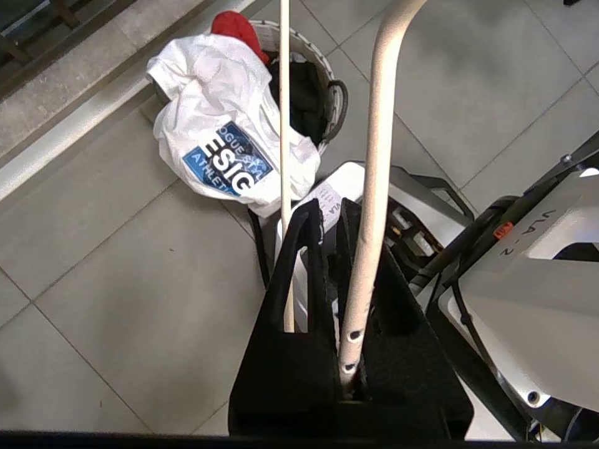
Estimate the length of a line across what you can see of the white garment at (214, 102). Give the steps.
True size ~ 34.1 cm
Edges: (207, 35), (224, 198)
Apparent size = sqrt((224 - 207)**2 + (198 - 35)**2) = 164 px
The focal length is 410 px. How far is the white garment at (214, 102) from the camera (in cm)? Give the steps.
Distance = focal length * true size / apparent size = 410 * 34.1 / 164 = 85.2 cm
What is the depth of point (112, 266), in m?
1.20
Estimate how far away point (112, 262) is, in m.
1.20
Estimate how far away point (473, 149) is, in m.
1.33
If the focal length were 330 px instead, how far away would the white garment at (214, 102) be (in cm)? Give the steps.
Distance = focal length * true size / apparent size = 330 * 34.1 / 164 = 68.6 cm
